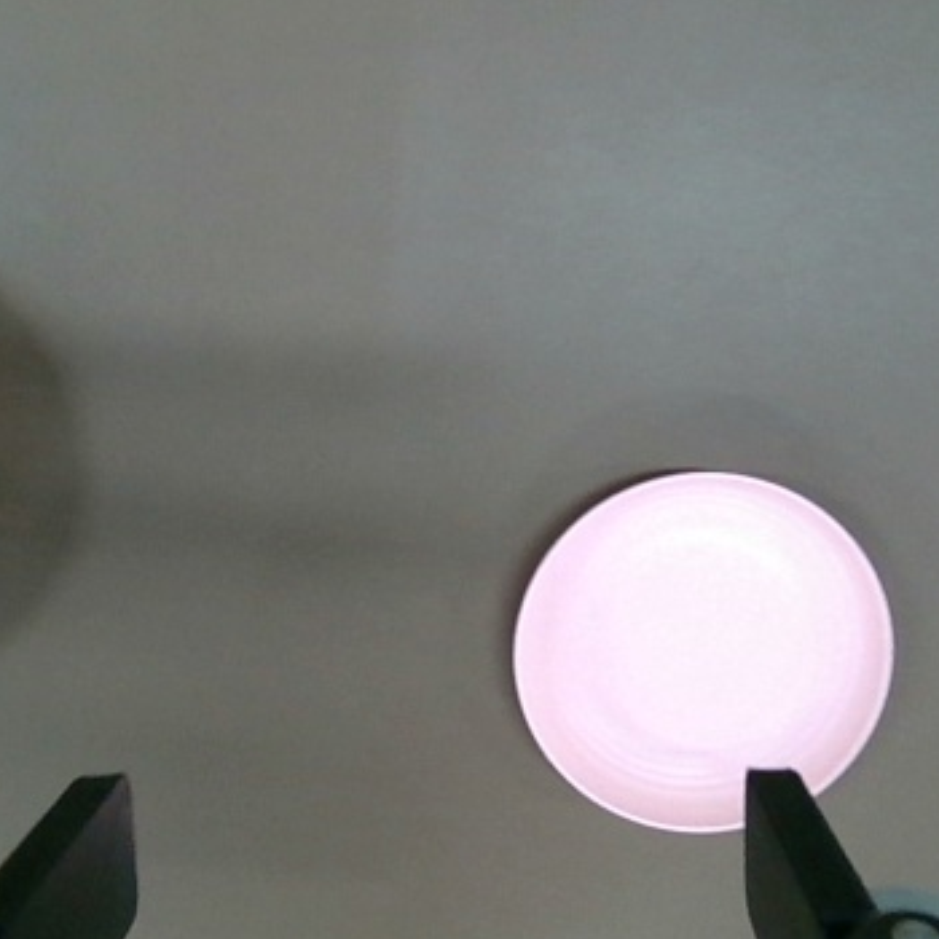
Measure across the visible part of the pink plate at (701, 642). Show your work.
Actual size ≈ 19.7 cm
Edge pixels: (532, 726), (873, 573)
Size in pixels = sqrt((873 - 532)^2 + (726 - 573)^2) = 374 px
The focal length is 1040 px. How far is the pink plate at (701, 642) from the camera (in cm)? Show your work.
Distance from the camera = focal length * actual size / size in pixels = 1040 * 19.7 / 374 = 54.8 cm
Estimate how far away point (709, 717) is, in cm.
56.5
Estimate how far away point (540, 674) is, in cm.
55.4
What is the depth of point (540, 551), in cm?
56.1
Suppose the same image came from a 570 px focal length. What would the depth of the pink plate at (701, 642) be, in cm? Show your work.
Distance from the camera = focal length * actual size / size in pixels = 570 * 19.7 / 374 = 30.0 cm
